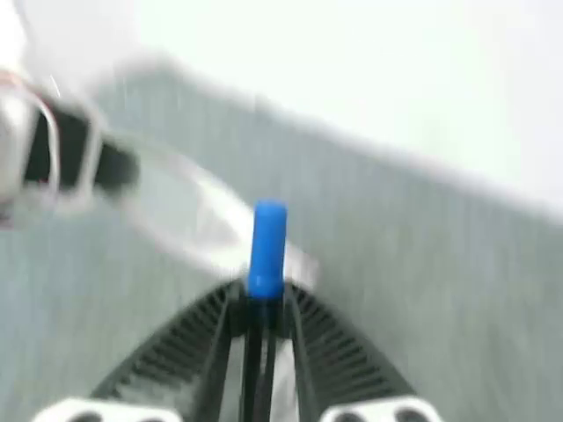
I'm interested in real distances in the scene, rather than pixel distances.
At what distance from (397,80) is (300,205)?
0.18 meters

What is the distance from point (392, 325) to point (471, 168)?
21.6 cm

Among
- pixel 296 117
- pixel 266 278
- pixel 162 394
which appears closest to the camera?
pixel 162 394

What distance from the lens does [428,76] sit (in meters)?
0.42

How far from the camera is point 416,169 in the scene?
489 mm

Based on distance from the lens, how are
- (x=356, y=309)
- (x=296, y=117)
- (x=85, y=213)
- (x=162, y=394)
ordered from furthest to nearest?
(x=296, y=117) > (x=85, y=213) > (x=356, y=309) > (x=162, y=394)

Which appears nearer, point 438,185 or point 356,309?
point 356,309

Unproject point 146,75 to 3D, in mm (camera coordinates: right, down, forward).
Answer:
(-238, -226, 660)

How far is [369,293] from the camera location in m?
0.37

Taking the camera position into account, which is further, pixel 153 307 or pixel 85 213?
pixel 85 213

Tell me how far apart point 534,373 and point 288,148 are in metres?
0.36

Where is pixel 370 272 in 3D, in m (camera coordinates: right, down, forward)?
(0.079, 0.059, 0.385)

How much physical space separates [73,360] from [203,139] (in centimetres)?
31.0

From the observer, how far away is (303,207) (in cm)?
44.7

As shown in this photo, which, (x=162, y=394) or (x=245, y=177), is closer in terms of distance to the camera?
(x=162, y=394)

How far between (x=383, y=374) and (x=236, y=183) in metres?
0.41

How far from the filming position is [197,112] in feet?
1.92

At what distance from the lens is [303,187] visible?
1.541 feet

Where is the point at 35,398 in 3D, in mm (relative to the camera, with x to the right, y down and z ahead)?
(-199, 146, 308)

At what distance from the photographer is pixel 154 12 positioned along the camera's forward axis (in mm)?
624

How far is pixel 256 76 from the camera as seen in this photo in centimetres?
56.7

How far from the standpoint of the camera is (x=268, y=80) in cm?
55.7

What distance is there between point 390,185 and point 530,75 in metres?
0.17
